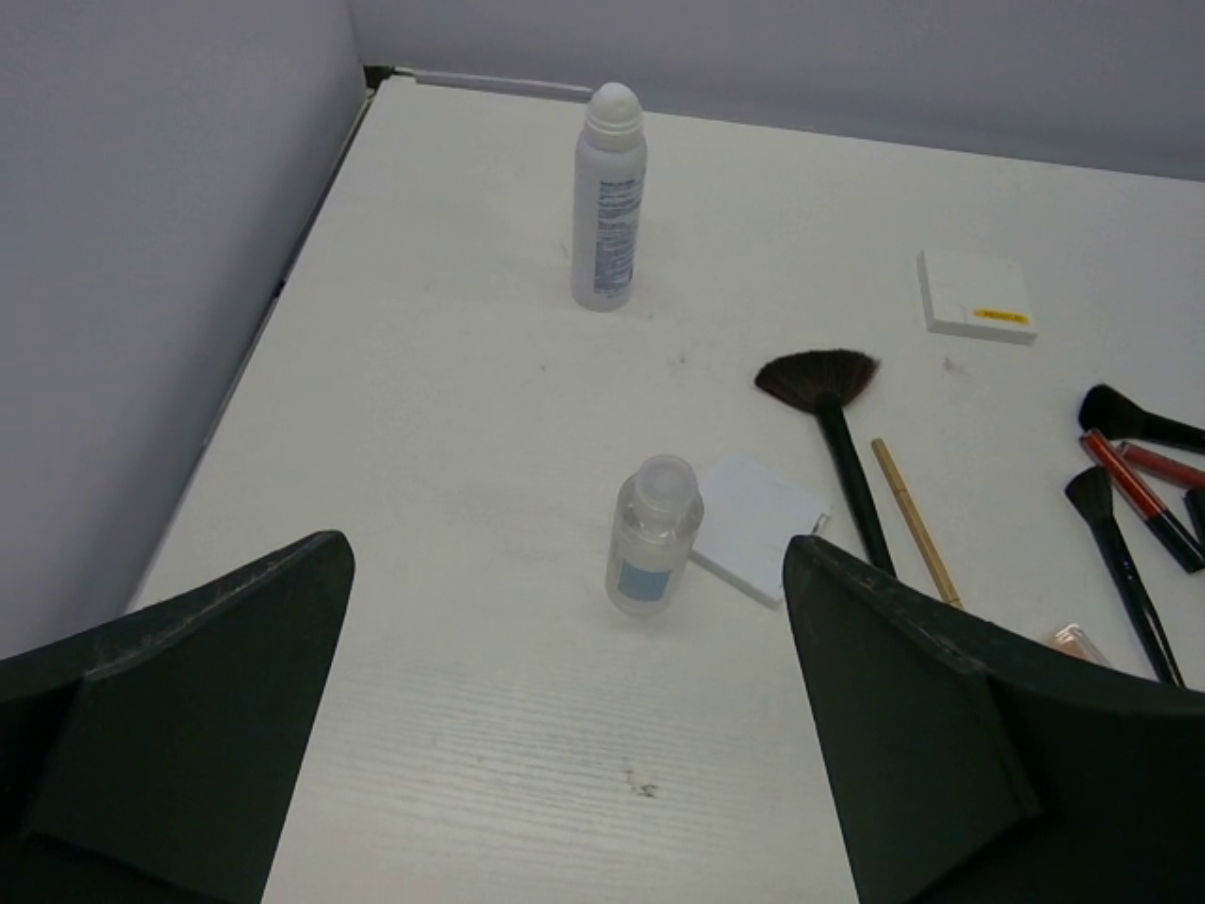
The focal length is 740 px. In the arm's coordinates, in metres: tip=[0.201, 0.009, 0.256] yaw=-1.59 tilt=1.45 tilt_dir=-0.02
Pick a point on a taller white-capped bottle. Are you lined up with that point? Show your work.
Taller white-capped bottle: at (607, 198)
Where the gripper would land if lowered vertically: (561, 774)
Error right in the image ~ 0.018 m
Error up in the image ~ 0.305 m
Image right, in the arm's axes = (cos(yaw), sin(yaw)) = (cos(-1.59), sin(-1.59)) = (-0.019, -1.000)
Image up, in the arm's axes = (-sin(yaw), cos(yaw)) = (1.000, -0.019)
Move = error right * image right + error up * image up = 0.018 * (-0.019, -1.000) + 0.305 * (1.000, -0.019) = (0.305, -0.024) m
Target = tip + move = (0.201, 0.009) + (0.305, -0.024) = (0.506, -0.015) m
Length of the move = sqrt(0.305**2 + (-0.024)**2) = 0.306 m
Lined up (within 0.02 m)? 0.306 >= 0.02, so no
